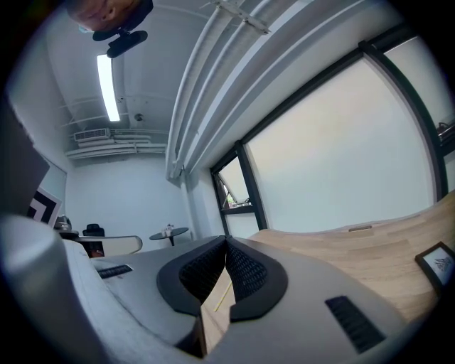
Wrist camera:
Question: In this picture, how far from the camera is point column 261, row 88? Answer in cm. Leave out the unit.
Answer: 64.8

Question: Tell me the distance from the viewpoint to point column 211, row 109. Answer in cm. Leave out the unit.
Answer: 98.4

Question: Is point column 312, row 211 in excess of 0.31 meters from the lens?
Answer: yes

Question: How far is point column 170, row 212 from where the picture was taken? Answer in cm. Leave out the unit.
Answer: 217.8

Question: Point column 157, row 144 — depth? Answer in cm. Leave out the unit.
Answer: 214.2

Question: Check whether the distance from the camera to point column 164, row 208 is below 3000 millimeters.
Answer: yes

